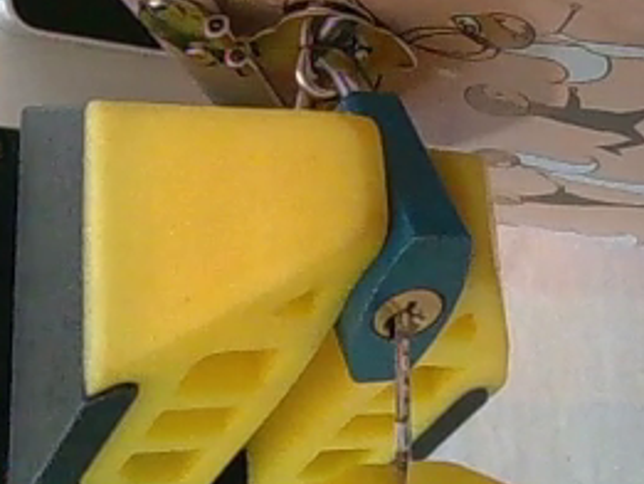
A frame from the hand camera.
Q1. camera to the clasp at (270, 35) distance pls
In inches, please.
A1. The camera is 4.8 inches from the clasp at (270, 35).

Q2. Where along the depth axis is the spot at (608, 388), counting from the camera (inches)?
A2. 12.2 inches, roughly.

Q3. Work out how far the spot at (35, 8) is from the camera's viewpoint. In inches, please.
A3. Somewhere near 6.5 inches.

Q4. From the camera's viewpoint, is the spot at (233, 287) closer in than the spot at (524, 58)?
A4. yes

